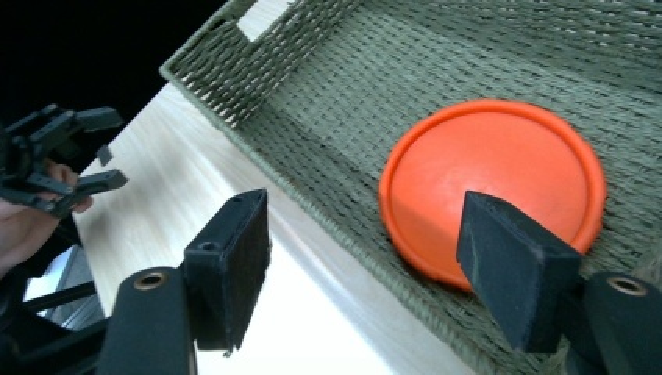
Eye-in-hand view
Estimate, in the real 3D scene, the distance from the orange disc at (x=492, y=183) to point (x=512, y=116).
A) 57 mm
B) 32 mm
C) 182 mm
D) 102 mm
A
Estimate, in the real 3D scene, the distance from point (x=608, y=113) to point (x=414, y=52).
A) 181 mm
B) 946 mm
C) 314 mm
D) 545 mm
A
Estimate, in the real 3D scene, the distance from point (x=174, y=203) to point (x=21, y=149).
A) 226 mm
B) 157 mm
B
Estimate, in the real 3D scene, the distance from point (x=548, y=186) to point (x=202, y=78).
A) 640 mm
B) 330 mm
B
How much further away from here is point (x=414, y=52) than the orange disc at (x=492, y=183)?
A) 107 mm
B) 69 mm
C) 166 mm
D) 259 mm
A
